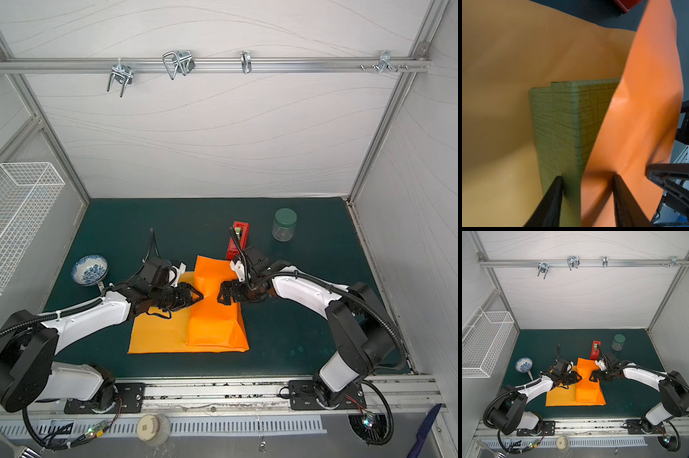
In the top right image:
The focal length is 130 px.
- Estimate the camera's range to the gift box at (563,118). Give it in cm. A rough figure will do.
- 8 cm.
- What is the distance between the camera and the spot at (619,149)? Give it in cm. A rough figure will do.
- 8 cm.
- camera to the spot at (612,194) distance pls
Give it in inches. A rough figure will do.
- 4 in.
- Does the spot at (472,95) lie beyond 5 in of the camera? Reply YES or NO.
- NO.
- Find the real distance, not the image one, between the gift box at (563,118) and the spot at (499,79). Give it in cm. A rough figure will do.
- 7 cm.
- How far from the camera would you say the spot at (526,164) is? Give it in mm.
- 128 mm.
